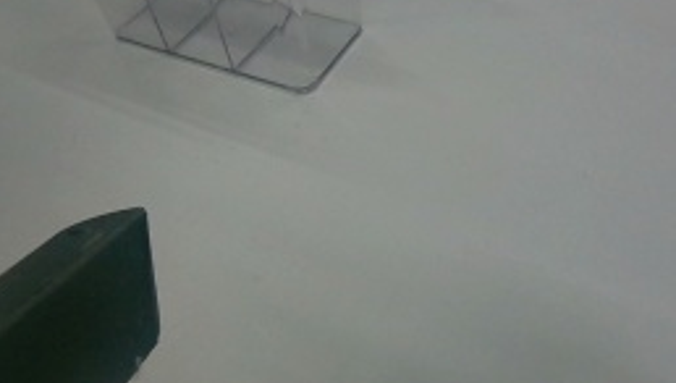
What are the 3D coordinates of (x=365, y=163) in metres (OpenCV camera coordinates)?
(0.012, -0.012, 0.237)

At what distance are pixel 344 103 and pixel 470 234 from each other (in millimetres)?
90

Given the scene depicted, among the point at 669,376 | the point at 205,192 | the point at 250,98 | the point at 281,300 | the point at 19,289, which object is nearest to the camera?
the point at 19,289

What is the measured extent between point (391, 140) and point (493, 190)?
5.0 cm

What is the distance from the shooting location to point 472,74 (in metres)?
0.26

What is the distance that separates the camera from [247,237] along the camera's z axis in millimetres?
221

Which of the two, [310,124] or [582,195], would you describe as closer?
[582,195]

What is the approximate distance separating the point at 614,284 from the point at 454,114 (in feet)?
0.33

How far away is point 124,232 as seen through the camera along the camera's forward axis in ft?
0.28

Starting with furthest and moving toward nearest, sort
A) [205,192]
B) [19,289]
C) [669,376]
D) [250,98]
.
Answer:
[250,98] → [205,192] → [669,376] → [19,289]

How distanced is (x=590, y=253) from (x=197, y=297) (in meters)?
0.14

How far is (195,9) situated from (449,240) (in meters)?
0.15

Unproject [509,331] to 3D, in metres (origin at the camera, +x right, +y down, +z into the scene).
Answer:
(0.057, 0.046, 0.184)

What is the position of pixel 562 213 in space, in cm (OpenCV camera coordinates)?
(8.5, 0.8, 20.9)

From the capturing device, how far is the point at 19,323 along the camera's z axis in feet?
0.21

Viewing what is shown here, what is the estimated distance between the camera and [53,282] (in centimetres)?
7.0

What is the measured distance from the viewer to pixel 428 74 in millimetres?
267

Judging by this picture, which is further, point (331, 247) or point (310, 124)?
point (310, 124)

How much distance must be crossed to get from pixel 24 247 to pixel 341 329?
13.2 cm

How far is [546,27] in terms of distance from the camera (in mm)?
279

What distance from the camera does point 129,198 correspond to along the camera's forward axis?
24.1 cm

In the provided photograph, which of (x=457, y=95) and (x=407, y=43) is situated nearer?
(x=457, y=95)

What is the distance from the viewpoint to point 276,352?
19.0 centimetres
